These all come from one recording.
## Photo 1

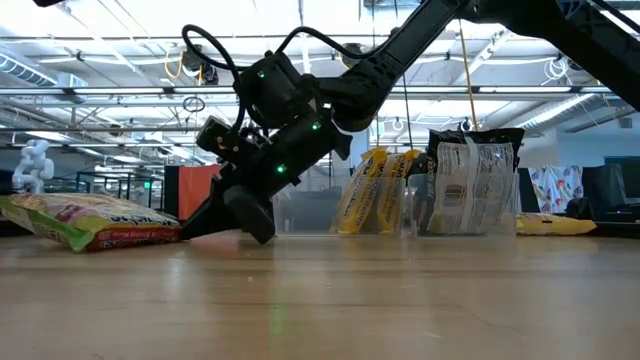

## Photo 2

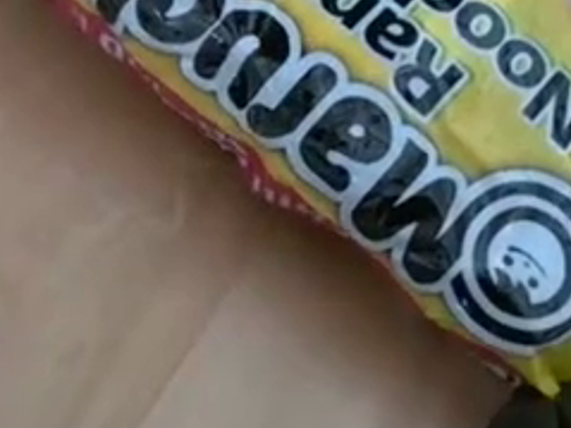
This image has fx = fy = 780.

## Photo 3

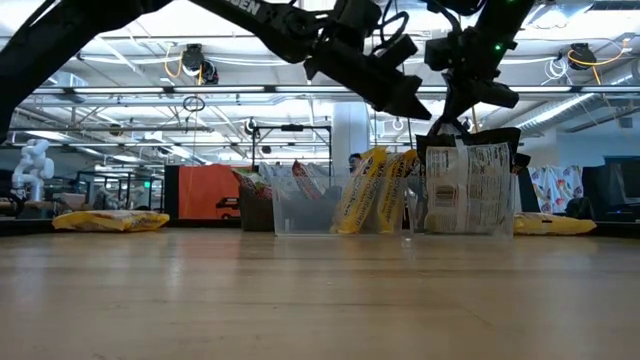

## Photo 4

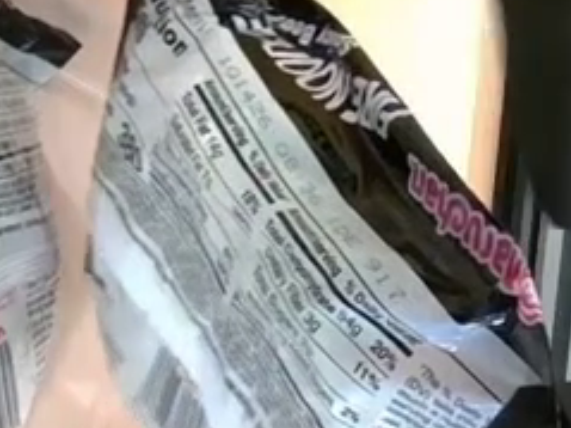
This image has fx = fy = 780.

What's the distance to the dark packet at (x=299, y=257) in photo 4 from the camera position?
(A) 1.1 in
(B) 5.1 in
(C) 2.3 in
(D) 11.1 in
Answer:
B
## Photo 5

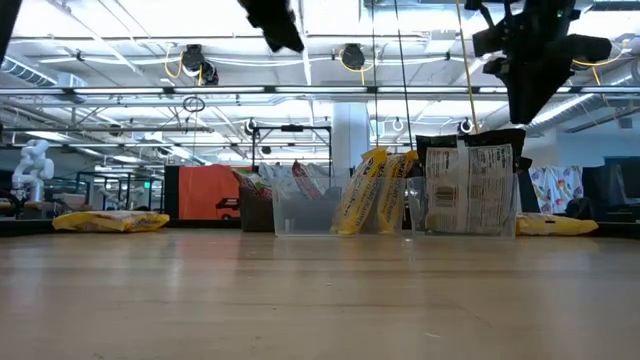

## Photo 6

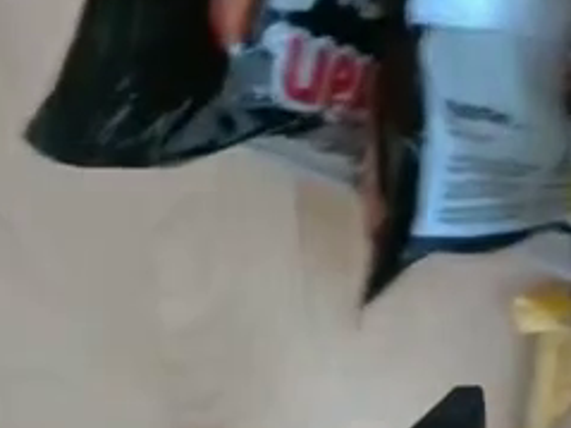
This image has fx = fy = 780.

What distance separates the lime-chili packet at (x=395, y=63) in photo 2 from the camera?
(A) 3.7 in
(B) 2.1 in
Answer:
A
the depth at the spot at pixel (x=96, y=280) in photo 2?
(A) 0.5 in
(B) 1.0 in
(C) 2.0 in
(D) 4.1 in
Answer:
D
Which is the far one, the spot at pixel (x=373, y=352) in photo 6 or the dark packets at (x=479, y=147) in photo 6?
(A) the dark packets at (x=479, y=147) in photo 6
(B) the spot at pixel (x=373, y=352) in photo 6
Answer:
B
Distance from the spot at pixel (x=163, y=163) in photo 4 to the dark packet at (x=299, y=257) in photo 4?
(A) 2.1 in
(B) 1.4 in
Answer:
B
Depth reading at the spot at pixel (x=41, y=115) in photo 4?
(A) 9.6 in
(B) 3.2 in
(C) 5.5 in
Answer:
A
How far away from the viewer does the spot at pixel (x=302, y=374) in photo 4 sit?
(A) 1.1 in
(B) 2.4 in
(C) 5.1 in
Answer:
C
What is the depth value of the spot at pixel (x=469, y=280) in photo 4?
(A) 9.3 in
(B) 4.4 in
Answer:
B
